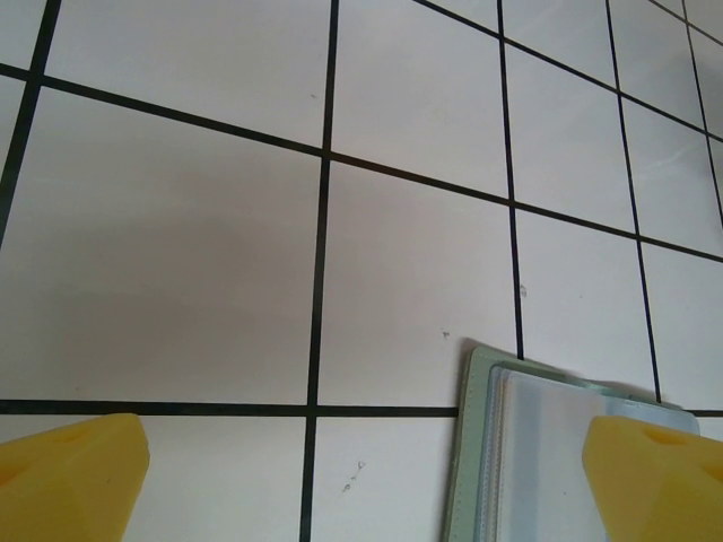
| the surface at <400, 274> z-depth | 19 centimeters. |
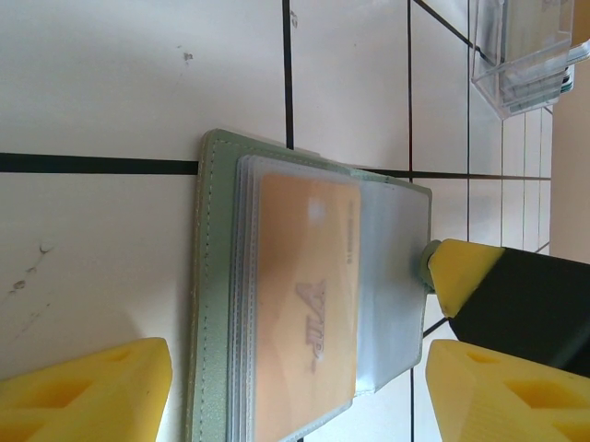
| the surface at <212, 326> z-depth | 11 centimeters. |
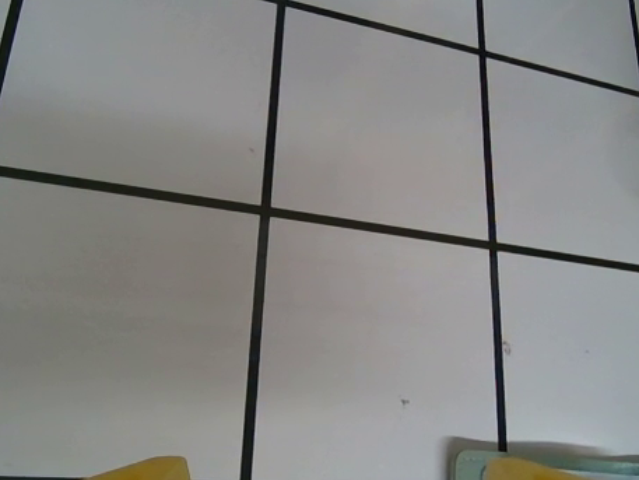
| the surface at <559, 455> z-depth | 21 centimeters. |
